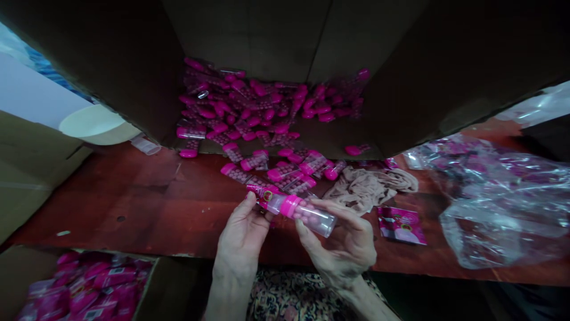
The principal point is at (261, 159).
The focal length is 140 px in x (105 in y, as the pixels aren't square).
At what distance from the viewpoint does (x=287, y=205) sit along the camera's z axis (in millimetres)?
195

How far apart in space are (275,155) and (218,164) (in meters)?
0.146

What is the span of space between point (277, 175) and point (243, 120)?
0.227m

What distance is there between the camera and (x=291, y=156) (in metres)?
0.336

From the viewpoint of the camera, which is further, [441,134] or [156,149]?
[156,149]

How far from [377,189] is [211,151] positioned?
0.393m

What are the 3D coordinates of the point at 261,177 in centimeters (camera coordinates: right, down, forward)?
(0.0, 5.6, 32.2)

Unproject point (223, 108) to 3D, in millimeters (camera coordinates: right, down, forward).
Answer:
(-96, -171, 354)

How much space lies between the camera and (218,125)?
381 mm

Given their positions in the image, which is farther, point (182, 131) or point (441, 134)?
point (182, 131)

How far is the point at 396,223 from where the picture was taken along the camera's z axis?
0.848ft

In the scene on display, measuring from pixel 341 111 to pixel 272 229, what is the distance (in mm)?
455

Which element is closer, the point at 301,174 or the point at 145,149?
the point at 301,174

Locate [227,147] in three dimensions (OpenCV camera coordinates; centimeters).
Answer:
(-8.5, -4.0, 35.7)

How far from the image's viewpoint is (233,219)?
19.8cm

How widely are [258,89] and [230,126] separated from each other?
15.3 cm

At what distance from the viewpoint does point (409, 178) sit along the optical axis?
0.303m

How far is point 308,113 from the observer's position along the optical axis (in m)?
0.419

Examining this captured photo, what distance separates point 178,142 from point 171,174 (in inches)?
4.28

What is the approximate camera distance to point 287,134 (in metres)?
0.373

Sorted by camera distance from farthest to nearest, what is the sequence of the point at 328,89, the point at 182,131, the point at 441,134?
the point at 328,89
the point at 182,131
the point at 441,134

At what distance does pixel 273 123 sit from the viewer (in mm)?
407

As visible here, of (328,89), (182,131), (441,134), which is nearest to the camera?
(441,134)
